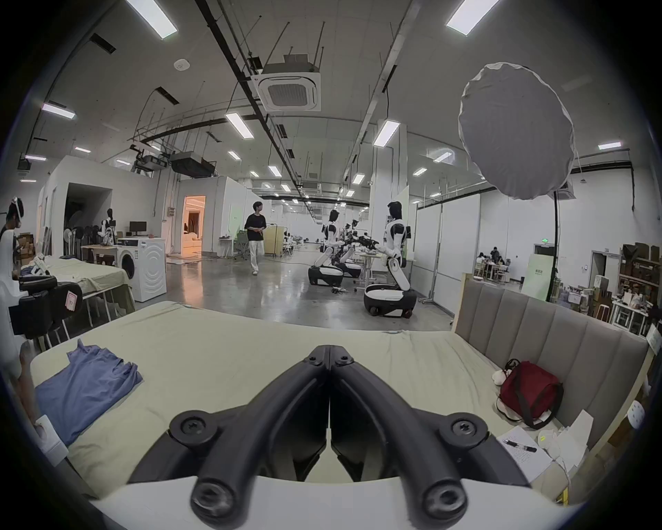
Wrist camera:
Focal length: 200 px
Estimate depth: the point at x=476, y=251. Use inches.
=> 83.6
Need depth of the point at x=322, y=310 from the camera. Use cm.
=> 263.6
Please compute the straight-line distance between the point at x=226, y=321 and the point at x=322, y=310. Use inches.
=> 69.2
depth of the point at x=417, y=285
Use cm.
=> 376.4
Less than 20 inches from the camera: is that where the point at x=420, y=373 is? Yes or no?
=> No.
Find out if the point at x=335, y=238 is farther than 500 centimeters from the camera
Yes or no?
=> No.
